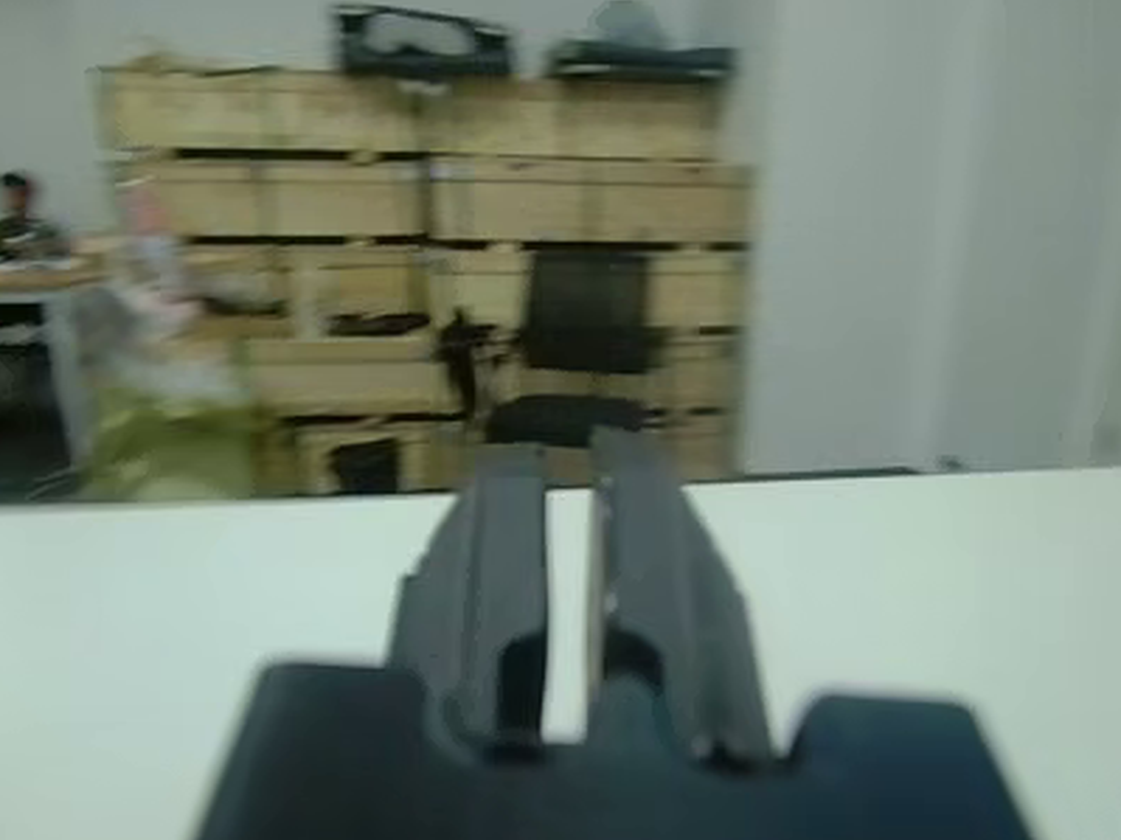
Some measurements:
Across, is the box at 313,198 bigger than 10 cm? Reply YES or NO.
YES
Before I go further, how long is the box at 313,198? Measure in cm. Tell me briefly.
I'd guess 47 cm.
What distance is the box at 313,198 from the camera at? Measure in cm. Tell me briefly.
Close to 251 cm.
